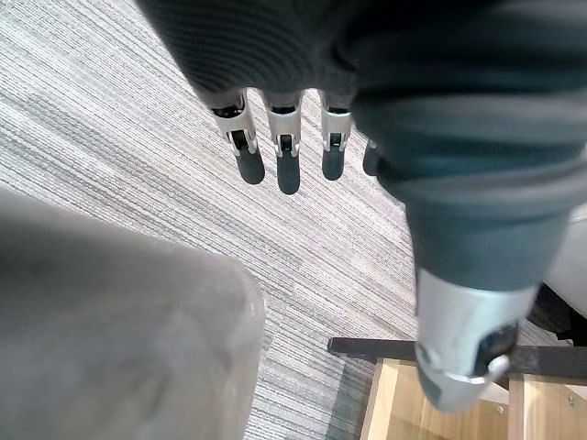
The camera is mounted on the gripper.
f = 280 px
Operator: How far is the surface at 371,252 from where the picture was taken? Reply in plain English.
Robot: Judging by eye, the surface at 371,252 is 23.1 in from the camera.
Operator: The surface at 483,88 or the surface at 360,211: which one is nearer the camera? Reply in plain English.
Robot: Of the surface at 360,211 and the surface at 483,88, the one nearer the lens is the surface at 483,88.
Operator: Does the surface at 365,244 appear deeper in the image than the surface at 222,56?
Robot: yes
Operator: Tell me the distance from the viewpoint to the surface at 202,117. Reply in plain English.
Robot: In this image, the depth of the surface at 202,117 is roughly 18.6 in.
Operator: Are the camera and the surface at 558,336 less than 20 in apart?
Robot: no
